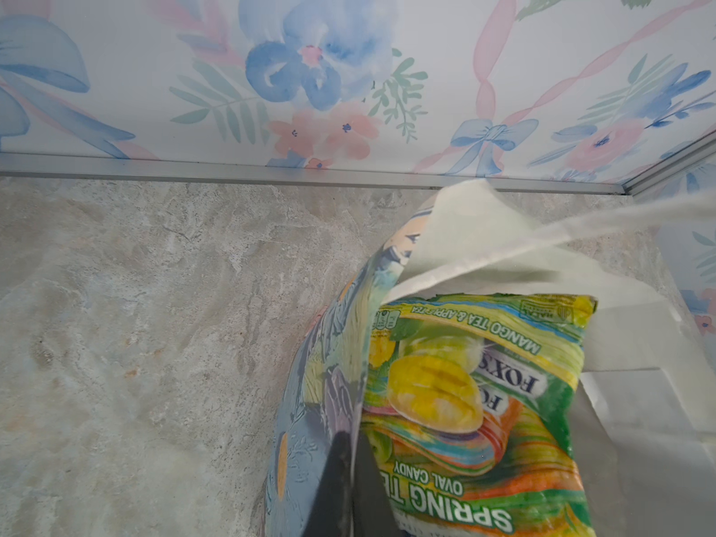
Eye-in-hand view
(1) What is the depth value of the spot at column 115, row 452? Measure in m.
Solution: Its depth is about 0.253 m.
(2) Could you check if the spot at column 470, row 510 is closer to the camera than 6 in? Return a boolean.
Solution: True
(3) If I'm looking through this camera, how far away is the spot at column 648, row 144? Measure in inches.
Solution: Close to 23.7 in.
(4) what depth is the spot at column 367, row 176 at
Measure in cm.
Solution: Roughly 45.4 cm.
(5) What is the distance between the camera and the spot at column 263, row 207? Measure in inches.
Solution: Maybe 14.9 in.
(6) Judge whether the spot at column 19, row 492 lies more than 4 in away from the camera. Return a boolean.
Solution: True
